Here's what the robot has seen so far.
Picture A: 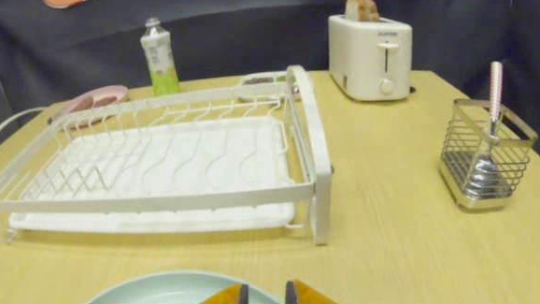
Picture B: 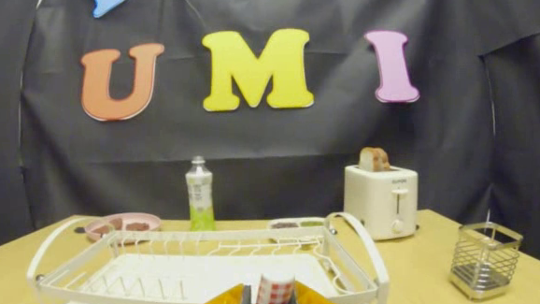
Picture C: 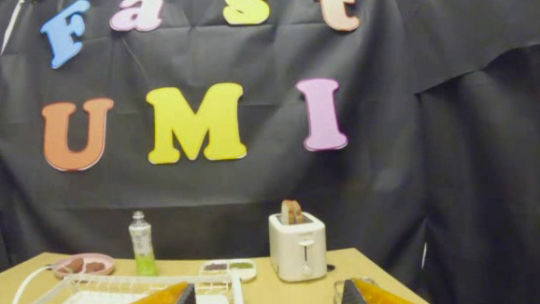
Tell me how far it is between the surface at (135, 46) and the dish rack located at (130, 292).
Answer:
Roughly 101.4 cm.
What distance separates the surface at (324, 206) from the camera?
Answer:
Roughly 110.1 cm.
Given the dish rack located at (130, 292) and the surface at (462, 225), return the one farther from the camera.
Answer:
The surface at (462, 225).
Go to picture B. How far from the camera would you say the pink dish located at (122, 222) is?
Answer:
Roughly 75.3 cm.
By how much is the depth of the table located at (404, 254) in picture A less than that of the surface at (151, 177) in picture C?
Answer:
77.8 cm.
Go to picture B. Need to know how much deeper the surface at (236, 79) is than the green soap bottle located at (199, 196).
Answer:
Roughly 27.9 cm.
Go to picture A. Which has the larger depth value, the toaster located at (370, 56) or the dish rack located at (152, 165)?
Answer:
The toaster.
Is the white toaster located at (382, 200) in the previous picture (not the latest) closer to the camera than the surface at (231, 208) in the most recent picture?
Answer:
Yes.
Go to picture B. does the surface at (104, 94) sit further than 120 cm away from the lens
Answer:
No.
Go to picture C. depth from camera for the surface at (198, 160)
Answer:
Roughly 105.9 cm.
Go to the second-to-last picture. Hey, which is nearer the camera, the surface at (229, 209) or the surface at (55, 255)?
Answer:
The surface at (55, 255).
